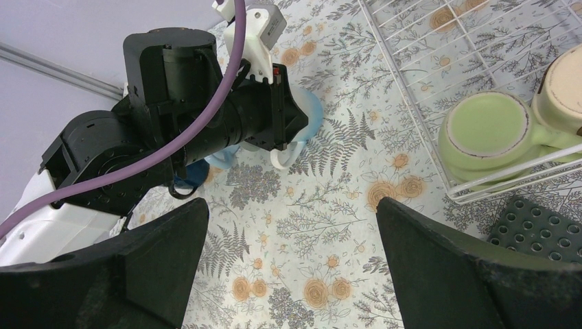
lateral move to align with the light blue cup near (223,159): 0.13 meters left
gripper approach distance the rack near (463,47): 0.29 meters
the green mug range from camera: 0.22 meters
